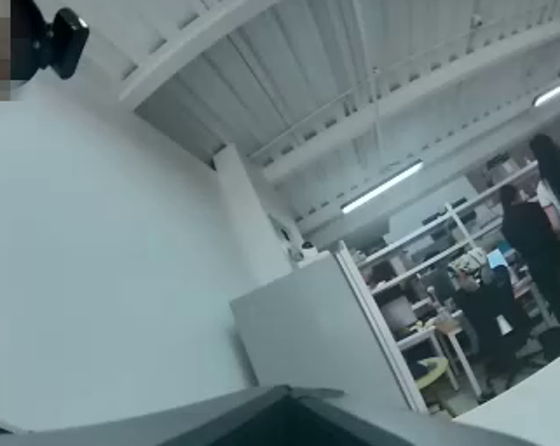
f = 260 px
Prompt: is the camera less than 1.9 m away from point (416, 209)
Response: no

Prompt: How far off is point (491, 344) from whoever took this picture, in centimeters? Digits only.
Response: 167.2

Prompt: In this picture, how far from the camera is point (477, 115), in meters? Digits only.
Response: 3.306

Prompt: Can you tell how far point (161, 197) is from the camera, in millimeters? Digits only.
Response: 1268

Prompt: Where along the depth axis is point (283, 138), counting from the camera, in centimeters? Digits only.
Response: 245.0

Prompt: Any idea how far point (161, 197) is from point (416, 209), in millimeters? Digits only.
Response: 4338

